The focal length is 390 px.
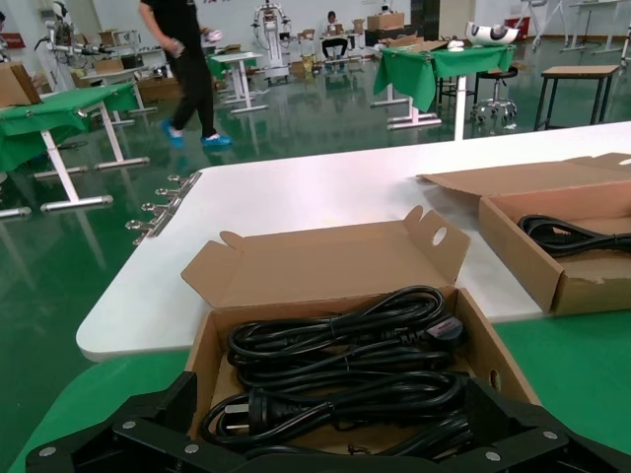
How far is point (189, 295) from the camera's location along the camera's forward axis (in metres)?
0.472

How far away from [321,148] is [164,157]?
162.6 cm

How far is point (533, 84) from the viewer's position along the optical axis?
471.1 centimetres

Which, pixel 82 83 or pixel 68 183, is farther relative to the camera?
pixel 82 83

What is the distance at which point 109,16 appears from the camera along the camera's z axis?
19.764 ft

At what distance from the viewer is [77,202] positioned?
115.85 inches

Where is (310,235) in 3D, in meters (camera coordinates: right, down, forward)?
(-0.004, 0.001, 0.549)

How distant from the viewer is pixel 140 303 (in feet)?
1.532

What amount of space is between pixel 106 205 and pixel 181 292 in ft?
9.445

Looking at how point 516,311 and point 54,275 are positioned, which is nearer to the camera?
point 516,311

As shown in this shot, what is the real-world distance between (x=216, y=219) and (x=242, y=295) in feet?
0.938

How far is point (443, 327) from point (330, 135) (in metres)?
3.696

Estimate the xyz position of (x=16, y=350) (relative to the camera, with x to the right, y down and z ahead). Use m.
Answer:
(-1.257, 0.493, 1.620)

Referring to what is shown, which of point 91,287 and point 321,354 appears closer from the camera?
point 321,354

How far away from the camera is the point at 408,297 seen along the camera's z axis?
0.360m

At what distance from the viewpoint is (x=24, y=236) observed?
8.657 feet

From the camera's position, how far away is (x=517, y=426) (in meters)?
0.111

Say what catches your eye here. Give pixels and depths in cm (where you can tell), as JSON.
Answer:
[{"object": "box", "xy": [201, 355], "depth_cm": 32.2}, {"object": "cords", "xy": [335, 365]}]
